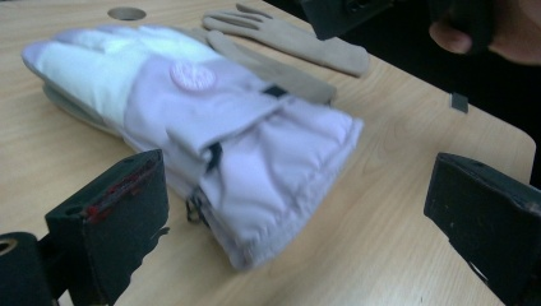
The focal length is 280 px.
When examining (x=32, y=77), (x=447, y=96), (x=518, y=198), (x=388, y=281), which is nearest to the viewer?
(x=518, y=198)

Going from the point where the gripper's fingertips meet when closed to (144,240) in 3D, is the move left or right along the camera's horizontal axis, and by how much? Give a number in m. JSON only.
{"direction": "left", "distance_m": 0.044}

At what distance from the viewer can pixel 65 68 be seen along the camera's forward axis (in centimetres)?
18.4

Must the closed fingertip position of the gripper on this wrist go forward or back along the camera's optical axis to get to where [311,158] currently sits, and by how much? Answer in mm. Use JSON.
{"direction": "forward", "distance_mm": 35}

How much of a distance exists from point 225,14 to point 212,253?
35.6 centimetres

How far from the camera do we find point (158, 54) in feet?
0.633

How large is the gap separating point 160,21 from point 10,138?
0.848 feet

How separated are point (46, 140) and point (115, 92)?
92mm

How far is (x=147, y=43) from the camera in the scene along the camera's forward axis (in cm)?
20.3

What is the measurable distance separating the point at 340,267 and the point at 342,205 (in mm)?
51

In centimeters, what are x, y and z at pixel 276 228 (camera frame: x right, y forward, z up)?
(0.3, 13.5, -3.7)

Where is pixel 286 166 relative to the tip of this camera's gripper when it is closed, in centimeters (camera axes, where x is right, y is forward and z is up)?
(-0.1, 3.2, 0.1)

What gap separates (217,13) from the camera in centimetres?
40.8

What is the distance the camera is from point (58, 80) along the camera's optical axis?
18.6 cm

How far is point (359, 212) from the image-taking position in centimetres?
21.9

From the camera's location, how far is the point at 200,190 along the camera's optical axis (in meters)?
0.146

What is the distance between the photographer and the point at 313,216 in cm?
20.9

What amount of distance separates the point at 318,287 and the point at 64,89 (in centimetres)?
21.1

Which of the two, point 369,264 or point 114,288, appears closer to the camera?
point 114,288

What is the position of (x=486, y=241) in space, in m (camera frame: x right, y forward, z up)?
(0.055, 0.070, -0.022)

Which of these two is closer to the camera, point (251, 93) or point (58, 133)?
point (251, 93)

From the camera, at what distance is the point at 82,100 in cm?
17.8

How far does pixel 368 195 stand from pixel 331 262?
0.072 meters

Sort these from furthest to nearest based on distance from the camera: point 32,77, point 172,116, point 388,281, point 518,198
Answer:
1. point 32,77
2. point 388,281
3. point 172,116
4. point 518,198

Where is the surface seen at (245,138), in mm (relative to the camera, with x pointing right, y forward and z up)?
(-14, 156, 8)

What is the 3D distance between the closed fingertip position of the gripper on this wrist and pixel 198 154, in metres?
0.053

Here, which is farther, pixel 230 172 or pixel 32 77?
pixel 32 77
